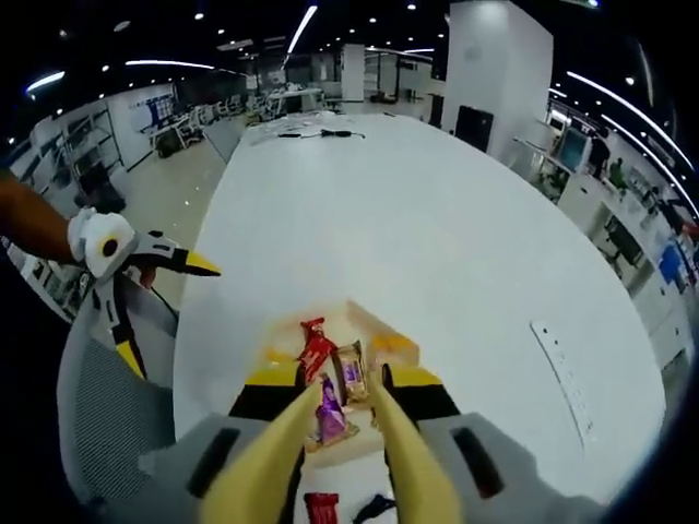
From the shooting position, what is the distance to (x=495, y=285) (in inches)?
14.12

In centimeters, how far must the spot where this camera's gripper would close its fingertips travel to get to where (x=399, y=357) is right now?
14.5

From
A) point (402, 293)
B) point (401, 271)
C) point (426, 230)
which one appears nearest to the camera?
point (402, 293)

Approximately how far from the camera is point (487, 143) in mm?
2011

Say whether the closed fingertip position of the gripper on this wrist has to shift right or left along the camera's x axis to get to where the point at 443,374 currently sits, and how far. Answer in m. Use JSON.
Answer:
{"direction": "right", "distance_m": 0.117}

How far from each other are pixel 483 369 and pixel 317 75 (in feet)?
21.56

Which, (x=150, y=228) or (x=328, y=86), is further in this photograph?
(x=328, y=86)

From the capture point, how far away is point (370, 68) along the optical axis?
14.445 feet

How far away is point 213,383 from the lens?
0.24 metres

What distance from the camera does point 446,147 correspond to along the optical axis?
35.30 inches

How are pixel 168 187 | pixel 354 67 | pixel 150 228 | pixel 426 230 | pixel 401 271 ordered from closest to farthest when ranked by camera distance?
pixel 401 271
pixel 426 230
pixel 150 228
pixel 168 187
pixel 354 67

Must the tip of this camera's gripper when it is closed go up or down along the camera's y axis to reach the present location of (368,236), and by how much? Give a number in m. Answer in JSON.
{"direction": "up", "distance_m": 0.110}

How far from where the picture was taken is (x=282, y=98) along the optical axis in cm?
412.9

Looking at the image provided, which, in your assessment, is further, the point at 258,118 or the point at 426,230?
the point at 258,118

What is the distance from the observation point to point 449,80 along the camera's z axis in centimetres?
209.0

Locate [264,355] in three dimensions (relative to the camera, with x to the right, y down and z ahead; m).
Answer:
(-0.102, 0.114, 0.260)

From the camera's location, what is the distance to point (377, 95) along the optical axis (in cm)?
499.2

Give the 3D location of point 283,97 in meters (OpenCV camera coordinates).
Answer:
(-1.445, -3.824, 4.113)

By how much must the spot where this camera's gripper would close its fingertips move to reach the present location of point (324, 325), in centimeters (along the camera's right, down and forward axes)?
(-4.0, 2.8, 17.4)

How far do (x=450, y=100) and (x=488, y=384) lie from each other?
3311 mm

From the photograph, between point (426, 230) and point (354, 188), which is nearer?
point (426, 230)

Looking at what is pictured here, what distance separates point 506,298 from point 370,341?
0.26 meters

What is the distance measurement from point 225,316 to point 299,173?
49.9cm

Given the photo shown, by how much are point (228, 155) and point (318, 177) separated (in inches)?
20.97

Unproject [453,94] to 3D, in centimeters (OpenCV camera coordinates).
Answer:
(140.2, -222.4, 214.9)

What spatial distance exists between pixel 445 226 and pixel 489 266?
137 millimetres

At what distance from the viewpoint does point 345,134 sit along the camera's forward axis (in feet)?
3.09
